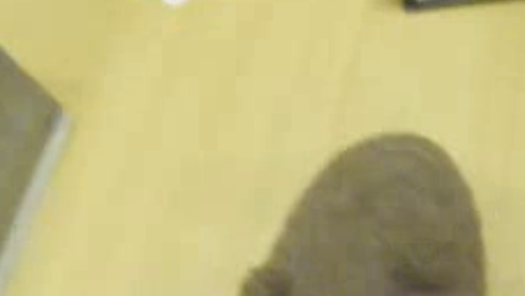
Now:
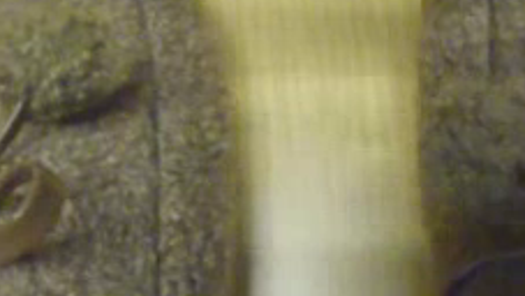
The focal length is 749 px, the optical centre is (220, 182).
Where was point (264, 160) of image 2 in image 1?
out of view
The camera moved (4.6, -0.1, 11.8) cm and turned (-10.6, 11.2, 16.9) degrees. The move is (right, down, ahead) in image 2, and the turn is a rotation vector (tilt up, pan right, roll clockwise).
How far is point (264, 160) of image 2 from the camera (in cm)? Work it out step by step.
In image 1: out of view, so can't triangulate
Estimated depth: about 18.3 cm
